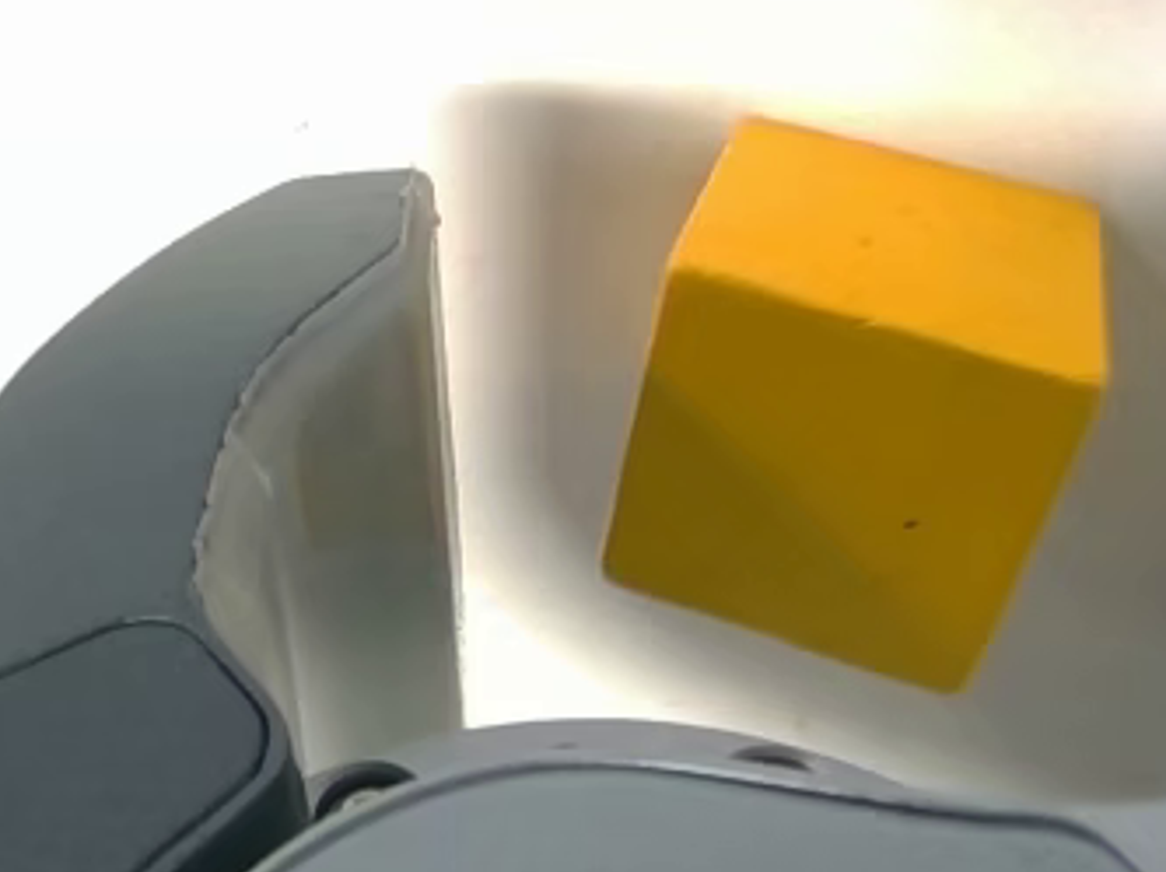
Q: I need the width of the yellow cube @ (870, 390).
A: About 1.5 inches.
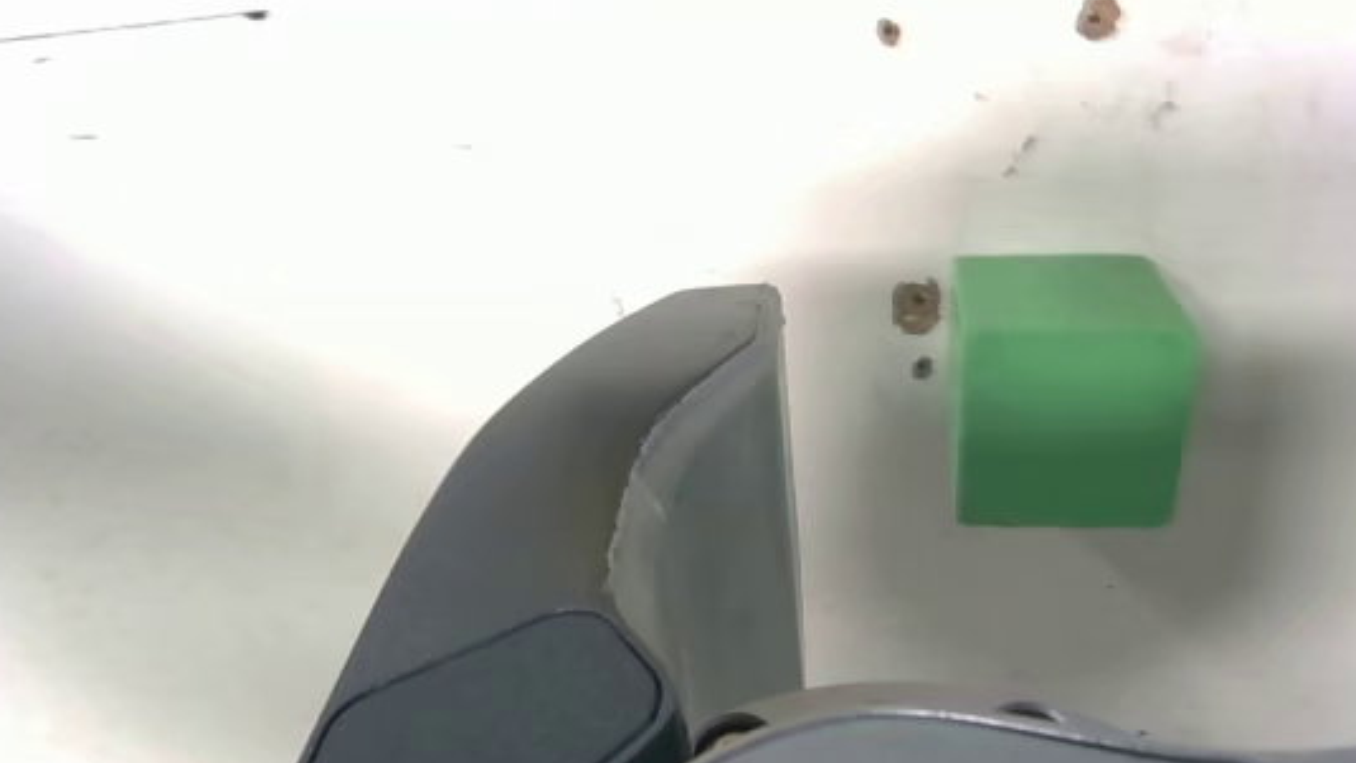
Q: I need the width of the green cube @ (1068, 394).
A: About 1.6 inches.
